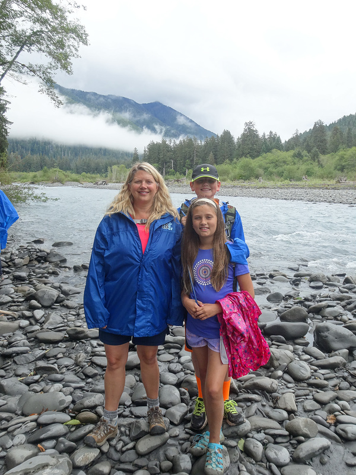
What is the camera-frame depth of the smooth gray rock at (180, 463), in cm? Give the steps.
Edge pixels: (182, 453), (182, 472)
Real size across the line of sight ≈ 15.6 cm
Size in the image = 472 - 453 = 19 px
Focal length ≈ 300 px
Depth = focal length · real size / size in the image = 300 · 15.6 / 19 = 246.3 cm
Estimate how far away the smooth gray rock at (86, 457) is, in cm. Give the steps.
Edge pixels: (71, 461), (99, 451)
Real size across the line of sight ≈ 25.7 cm
Size in the image = √((99 - 71)² + (461 - 451)²) = 30 px
Depth = focal length · real size / size in the image = 300 · 25.7 / 30 = 257.0 cm
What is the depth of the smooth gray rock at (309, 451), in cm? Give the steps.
Edge pixels: (292, 459), (328, 439)
Real size across the line of sight ≈ 36.3 cm
Size in the image = √((328 - 292)² + (459 - 439)²) = 41 px
Depth = focal length · real size / size in the image = 300 · 36.3 / 41 = 265.6 cm
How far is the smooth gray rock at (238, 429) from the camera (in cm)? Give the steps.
Edge pixels: (222, 432), (251, 426)
Real size across the line of sight ≈ 28.0 cm
Size in the image = √((251 - 222)² + (432 - 426)²) = 30 px
Depth = focal length · real size / size in the image = 300 · 28.0 / 30 = 280.0 cm
